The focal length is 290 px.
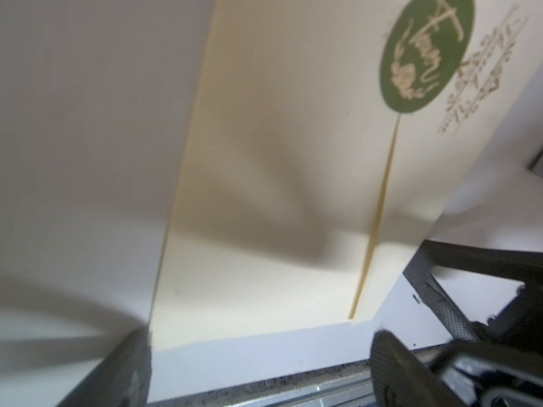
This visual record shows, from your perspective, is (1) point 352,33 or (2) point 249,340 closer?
(1) point 352,33

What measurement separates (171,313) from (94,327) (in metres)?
0.02

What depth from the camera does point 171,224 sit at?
7.5cm

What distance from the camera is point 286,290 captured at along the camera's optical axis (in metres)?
0.11

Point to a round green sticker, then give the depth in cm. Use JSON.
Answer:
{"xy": [426, 47], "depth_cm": 7.4}

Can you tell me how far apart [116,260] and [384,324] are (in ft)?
0.53

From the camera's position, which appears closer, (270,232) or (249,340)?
(270,232)

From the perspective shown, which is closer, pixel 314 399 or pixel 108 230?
pixel 108 230

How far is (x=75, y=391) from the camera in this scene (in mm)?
69

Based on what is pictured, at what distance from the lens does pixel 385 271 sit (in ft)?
0.45

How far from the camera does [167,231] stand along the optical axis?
0.08 meters

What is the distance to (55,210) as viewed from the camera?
0.06m

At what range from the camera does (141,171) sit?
6.4cm

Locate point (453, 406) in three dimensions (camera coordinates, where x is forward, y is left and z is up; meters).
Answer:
(0.069, -0.040, -0.042)

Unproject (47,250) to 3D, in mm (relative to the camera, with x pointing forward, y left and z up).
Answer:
(66, 52, -10)

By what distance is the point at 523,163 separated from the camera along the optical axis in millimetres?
135

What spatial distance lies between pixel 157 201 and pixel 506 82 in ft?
0.38

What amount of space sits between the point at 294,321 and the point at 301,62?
0.10 meters
